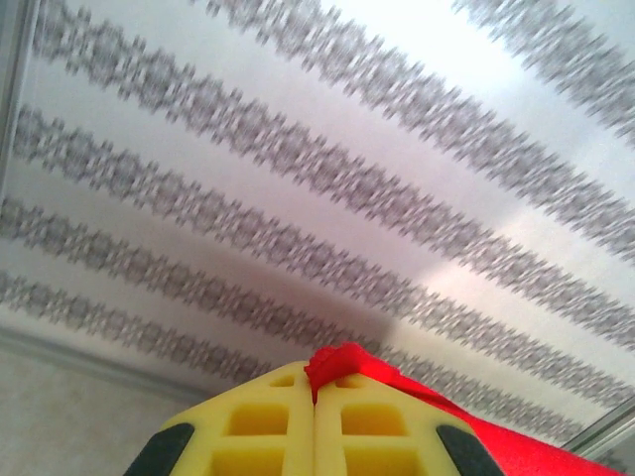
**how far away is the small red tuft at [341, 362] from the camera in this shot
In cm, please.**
About 8.3 centimeters

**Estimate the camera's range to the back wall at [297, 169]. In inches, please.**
About 20.8 inches

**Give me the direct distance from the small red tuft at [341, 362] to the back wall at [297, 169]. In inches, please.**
About 18.2 inches

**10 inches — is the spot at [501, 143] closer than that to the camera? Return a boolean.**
False

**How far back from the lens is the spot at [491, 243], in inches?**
About 23.8 inches

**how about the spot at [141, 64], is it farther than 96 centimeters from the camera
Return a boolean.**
False

